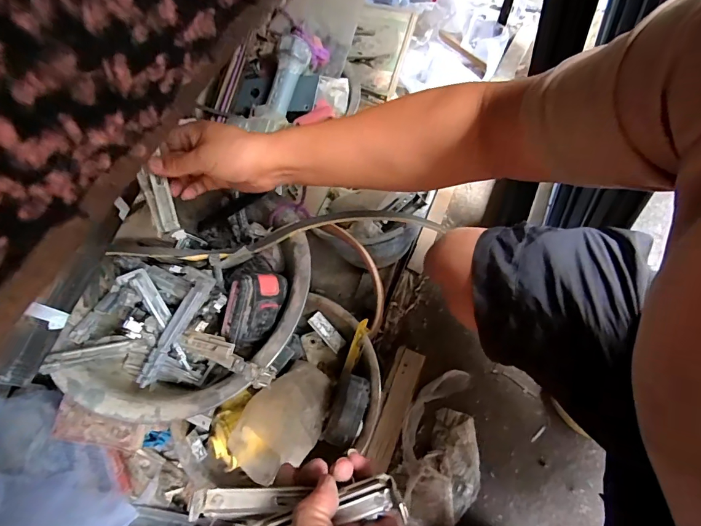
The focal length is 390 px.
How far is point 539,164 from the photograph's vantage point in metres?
0.338

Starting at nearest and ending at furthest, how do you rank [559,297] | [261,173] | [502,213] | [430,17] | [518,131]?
[518,131], [261,173], [559,297], [502,213], [430,17]

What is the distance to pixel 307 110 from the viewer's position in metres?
0.612

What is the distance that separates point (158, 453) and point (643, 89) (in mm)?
878

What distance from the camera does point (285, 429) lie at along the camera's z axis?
23.19 inches

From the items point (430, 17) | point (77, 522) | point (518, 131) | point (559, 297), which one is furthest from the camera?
point (430, 17)

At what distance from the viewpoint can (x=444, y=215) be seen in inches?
37.70

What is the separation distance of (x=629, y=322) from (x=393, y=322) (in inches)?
18.32

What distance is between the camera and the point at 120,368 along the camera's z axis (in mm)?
560

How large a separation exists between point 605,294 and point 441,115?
305 millimetres

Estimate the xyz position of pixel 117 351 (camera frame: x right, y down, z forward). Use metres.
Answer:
(-0.318, 0.121, 0.529)

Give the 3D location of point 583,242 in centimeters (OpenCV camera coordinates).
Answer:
(31.8, -2.8, 52.7)

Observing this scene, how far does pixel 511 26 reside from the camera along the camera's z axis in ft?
4.245

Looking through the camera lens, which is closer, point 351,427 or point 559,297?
point 559,297

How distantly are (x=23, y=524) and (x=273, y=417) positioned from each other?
37.0 cm

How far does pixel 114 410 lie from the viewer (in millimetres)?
479

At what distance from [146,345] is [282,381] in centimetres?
22.9

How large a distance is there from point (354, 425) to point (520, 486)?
0.359 meters

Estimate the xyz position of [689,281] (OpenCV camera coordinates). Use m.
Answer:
(0.215, 0.011, 0.245)

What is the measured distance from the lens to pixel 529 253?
0.543 metres

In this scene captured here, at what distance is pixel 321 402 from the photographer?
69.5cm

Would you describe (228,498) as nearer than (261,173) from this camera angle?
Yes

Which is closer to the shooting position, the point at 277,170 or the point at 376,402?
the point at 277,170
